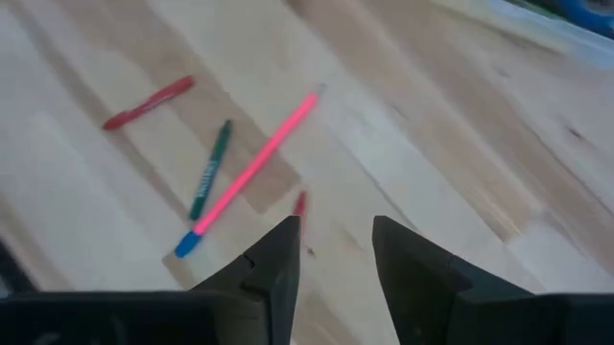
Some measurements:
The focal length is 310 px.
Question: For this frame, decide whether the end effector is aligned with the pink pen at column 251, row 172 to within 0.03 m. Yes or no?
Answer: No.

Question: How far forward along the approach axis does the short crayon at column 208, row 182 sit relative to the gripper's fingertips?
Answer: 143 mm.

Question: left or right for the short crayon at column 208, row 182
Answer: Left.

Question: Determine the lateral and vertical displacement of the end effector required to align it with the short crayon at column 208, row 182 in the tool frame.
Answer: 92 mm left, then 41 mm down.

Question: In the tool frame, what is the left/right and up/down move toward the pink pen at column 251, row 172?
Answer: 56 mm left, then 34 mm down.

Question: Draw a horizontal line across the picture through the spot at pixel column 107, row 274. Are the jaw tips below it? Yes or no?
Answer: No.

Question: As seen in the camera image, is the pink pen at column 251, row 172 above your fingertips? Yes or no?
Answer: Yes.

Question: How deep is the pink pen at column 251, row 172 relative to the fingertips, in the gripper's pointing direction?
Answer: 146 mm.

